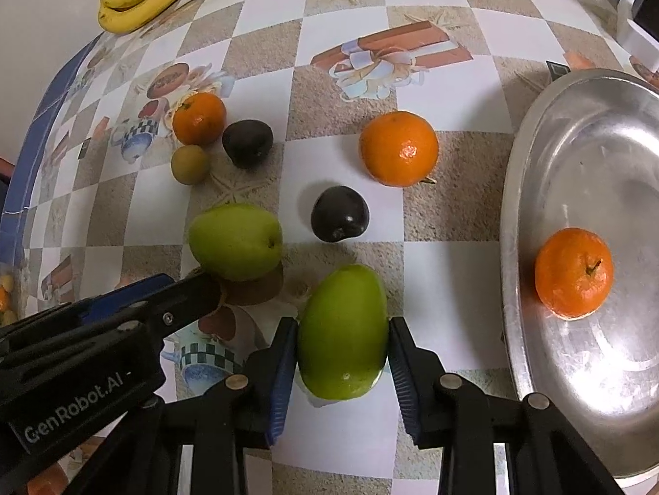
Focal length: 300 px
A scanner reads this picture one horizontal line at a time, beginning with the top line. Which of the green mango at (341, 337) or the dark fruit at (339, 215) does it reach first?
the dark fruit
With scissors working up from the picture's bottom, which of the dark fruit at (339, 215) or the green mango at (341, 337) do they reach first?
the green mango
